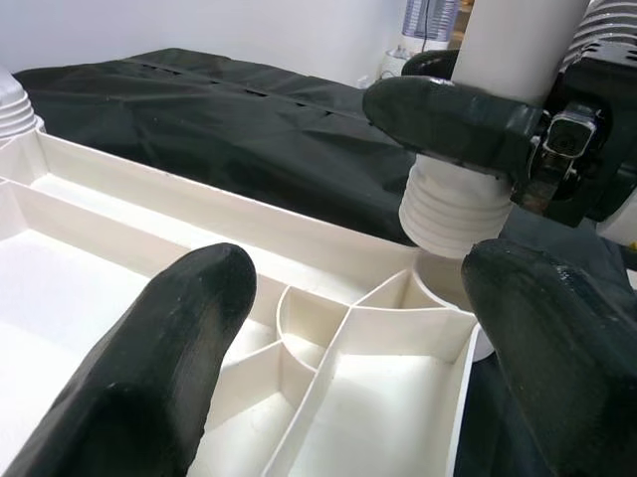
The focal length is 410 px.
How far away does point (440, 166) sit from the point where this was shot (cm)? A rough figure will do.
16 centimeters.
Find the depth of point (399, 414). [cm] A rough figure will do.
16 centimeters.
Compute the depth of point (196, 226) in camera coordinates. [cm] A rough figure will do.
24 centimeters.
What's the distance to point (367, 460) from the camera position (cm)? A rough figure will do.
15 centimeters.
